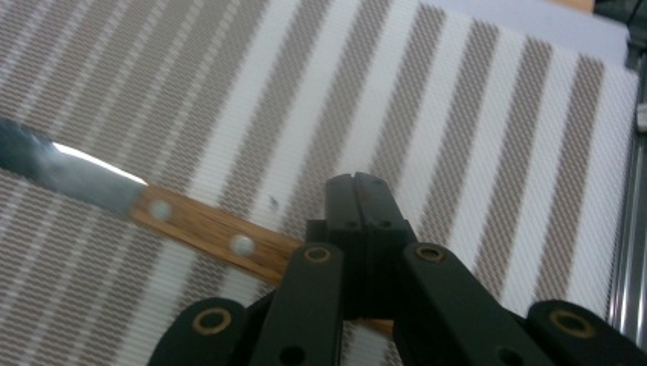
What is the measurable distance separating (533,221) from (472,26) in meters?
0.092

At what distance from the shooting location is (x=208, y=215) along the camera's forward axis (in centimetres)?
11.8

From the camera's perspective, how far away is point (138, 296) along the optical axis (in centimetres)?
11.8

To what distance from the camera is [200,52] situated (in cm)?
13.7

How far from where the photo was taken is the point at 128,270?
0.119 m

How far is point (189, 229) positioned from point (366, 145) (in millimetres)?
75

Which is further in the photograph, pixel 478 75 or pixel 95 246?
pixel 478 75

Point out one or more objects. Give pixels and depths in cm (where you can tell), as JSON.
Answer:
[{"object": "striped placemat", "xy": [472, 115], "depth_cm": 14.5}, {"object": "knife", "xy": [153, 209]}]

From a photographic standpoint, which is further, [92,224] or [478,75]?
[478,75]

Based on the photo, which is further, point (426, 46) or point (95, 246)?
point (426, 46)

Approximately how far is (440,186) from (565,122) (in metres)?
0.068

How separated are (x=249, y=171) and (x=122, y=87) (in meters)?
0.061

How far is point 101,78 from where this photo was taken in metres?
0.131

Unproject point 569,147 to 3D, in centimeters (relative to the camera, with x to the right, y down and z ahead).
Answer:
(11.0, -1.6, 14.7)

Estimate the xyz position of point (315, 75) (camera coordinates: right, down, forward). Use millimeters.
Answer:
(-3, -45, 140)

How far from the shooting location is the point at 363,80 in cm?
14.2

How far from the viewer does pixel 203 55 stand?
0.449ft

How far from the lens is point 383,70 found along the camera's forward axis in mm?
144
